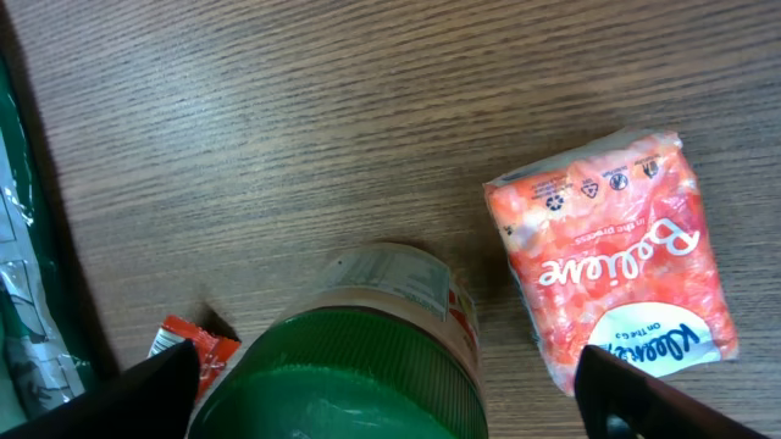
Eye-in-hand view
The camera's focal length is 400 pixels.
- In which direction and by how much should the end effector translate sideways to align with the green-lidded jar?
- 0.5 centimetres to the left, roughly.
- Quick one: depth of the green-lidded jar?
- Approximately 7.5 centimetres.
